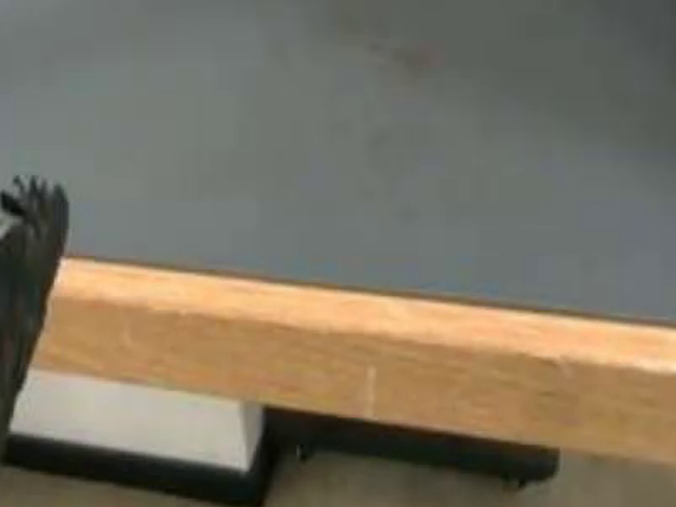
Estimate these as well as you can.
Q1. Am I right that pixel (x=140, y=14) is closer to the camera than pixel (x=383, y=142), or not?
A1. No

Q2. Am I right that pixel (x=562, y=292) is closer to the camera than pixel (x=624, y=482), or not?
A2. Yes

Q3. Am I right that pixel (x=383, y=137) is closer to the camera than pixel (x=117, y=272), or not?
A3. No

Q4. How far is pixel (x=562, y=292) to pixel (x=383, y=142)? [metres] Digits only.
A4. 0.087

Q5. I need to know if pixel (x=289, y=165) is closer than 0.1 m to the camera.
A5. No

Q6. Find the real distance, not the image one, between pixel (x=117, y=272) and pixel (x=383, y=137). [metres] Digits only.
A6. 0.101

